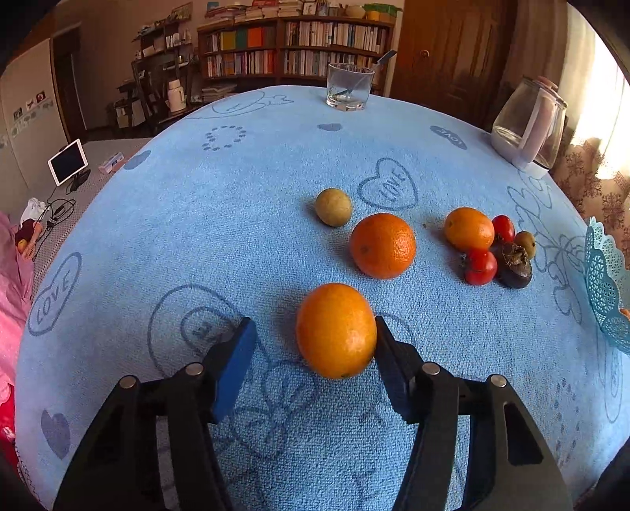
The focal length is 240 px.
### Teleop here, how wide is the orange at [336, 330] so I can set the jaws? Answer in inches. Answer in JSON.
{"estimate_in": 1.4}

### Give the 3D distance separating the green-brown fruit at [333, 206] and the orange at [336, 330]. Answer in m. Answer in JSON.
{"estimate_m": 0.091}

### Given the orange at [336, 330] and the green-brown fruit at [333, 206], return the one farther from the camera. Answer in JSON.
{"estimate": "green-brown fruit"}

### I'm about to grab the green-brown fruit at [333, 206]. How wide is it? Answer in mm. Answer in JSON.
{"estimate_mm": 28}

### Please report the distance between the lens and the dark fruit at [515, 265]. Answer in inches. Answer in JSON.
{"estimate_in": 5.5}

